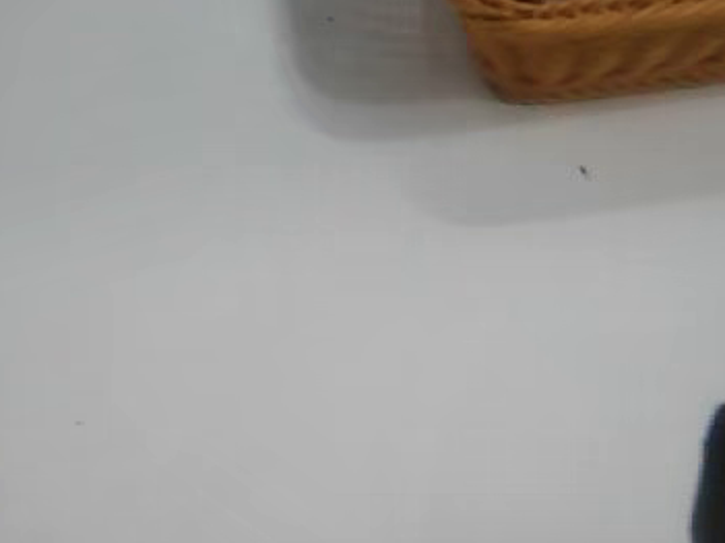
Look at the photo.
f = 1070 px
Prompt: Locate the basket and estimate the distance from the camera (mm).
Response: x=707, y=40, 403 millimetres

